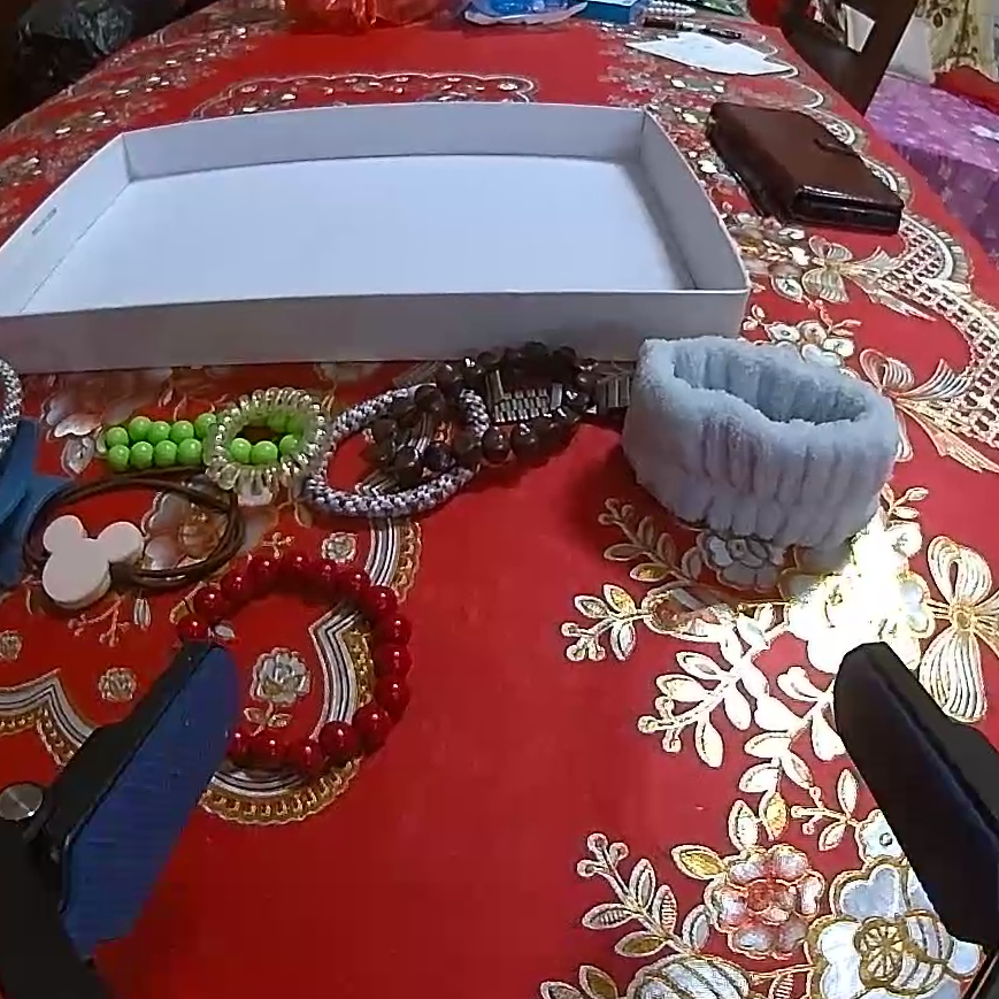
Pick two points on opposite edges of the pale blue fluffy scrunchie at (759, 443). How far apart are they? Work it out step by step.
Real size ≈ 5.7 cm
Edge pixels: (740, 535), (780, 347)
Size in the image = √((780 - 740)² + (535 - 347)²) = 192 px
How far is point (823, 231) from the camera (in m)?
0.363
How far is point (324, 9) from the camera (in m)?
0.673
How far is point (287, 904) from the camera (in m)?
0.130
